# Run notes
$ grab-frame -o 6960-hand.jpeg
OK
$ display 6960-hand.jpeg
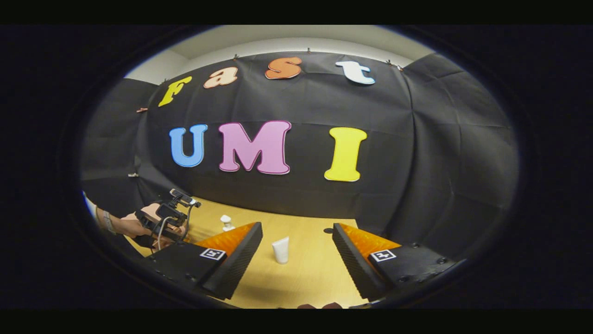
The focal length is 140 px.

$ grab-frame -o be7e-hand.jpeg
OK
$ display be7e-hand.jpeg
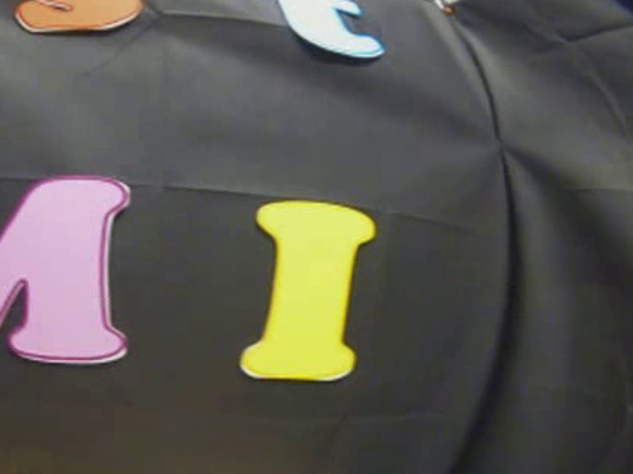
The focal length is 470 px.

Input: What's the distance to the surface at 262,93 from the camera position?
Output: 62 centimetres
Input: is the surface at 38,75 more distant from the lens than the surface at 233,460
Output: no
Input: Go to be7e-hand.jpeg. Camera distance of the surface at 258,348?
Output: 60 centimetres
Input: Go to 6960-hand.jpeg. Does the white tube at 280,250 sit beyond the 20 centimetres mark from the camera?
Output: yes
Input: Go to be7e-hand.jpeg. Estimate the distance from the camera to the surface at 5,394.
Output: 46 centimetres
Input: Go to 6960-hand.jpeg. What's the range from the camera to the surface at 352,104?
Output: 49 centimetres
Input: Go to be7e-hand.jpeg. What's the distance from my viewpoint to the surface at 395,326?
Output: 69 centimetres
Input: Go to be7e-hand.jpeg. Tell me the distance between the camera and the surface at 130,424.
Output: 53 centimetres
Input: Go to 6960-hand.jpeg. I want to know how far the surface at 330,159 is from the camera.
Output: 59 centimetres
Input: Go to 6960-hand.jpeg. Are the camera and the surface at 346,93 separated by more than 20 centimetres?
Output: yes
